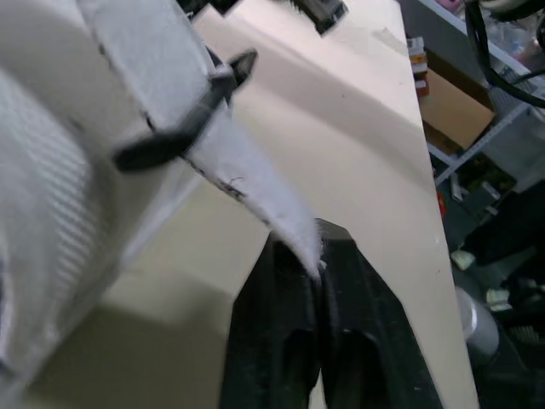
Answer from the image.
The z-distance from the camera to pixel (398, 171) is 22.6 centimetres.
The z-distance from the camera to pixel (406, 92) is 33.0 centimetres.
The z-distance from the camera to pixel (329, 262) is 6.5 centimetres.
The z-distance from the camera to pixel (381, 137) is 24.6 centimetres.
The z-distance from the camera to pixel (419, 176) is 23.4 centimetres.
The z-distance from the camera to pixel (374, 293) is 6.2 centimetres.
The camera's distance to pixel (382, 284) comes out to 6.4 centimetres.
